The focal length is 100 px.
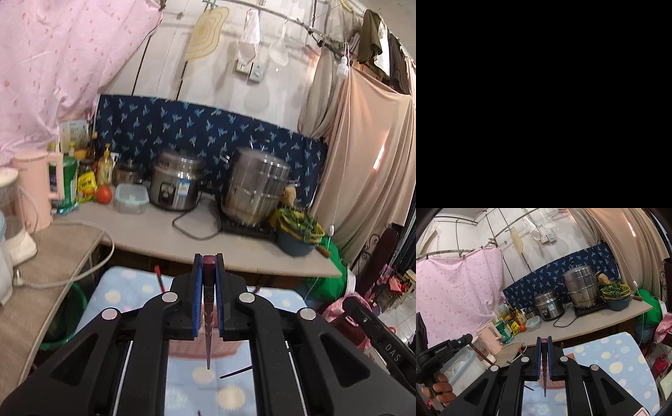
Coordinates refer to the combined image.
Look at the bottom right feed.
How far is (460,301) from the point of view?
2.103 feet

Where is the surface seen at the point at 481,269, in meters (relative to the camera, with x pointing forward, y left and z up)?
(0.907, 0.742, 0.539)

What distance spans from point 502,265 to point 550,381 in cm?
143.5

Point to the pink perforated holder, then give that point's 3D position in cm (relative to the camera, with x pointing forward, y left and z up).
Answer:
(554,383), at (32.5, -4.1, -26.7)

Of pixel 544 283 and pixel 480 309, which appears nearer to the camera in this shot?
pixel 480 309

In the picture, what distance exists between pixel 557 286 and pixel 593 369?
1091 millimetres

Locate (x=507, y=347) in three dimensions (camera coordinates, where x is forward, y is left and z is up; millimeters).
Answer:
(755, 313, -268)

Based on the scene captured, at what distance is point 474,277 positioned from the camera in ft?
2.82

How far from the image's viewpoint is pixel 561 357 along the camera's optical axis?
0.254ft

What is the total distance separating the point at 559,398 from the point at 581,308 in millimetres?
670

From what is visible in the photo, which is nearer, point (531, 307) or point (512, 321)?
point (512, 321)

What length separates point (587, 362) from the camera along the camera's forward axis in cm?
39.8

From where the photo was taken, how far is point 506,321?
3.524 ft

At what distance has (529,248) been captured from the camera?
1.04 m

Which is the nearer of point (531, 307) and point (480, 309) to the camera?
point (480, 309)

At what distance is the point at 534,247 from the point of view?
1028mm

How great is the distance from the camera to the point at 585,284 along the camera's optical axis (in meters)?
0.66

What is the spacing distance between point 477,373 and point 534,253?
4.325 ft
